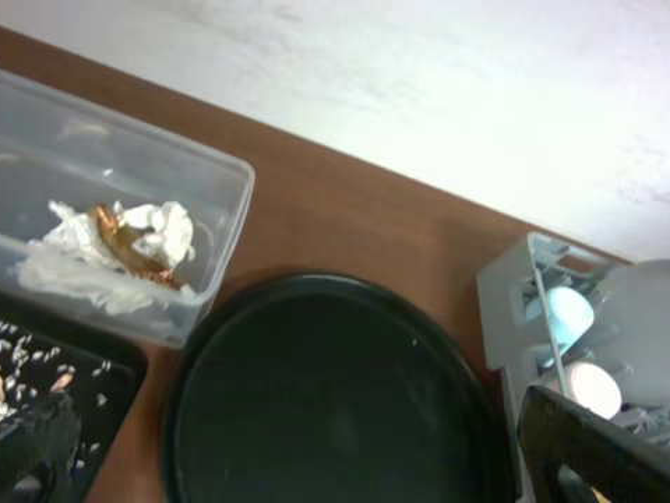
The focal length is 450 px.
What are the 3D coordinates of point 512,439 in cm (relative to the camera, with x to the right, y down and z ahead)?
(19.8, 21.0, 51.8)

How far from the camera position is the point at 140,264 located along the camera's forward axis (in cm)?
44.0

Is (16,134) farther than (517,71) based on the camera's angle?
No

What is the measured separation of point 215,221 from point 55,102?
0.694ft

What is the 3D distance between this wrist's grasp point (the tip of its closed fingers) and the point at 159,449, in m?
0.35

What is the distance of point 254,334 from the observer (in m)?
0.48

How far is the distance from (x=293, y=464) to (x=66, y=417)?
375mm

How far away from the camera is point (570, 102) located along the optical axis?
640mm

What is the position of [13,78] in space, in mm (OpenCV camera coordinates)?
(-335, -180, 446)

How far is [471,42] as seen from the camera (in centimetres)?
59.1

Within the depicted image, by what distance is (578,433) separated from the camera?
7.9 cm

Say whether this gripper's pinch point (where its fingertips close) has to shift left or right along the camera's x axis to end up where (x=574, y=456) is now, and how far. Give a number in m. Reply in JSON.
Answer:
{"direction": "right", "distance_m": 0.049}

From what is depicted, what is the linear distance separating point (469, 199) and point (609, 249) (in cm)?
28.0

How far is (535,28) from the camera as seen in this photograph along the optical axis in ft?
1.88

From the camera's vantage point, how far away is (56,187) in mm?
492

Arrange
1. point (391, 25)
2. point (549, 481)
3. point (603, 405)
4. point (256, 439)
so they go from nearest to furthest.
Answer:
point (549, 481)
point (256, 439)
point (603, 405)
point (391, 25)

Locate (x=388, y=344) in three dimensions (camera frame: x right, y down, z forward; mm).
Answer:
(63, 110, 543)

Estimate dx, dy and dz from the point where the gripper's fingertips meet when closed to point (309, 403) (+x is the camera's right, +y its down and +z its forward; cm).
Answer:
(-2.0, 12.1, 36.9)

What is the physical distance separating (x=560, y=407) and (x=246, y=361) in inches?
16.12

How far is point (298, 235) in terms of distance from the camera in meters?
0.60

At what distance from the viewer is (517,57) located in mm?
600

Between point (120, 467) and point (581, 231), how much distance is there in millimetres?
784

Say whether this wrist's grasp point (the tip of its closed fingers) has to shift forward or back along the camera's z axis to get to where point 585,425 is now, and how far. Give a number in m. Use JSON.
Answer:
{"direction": "back", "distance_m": 0.017}

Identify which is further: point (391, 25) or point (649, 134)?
point (649, 134)

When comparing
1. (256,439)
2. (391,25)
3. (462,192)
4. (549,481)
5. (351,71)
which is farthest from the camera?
(462,192)

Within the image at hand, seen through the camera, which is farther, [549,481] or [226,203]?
[226,203]

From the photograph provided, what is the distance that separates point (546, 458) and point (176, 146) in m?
0.47
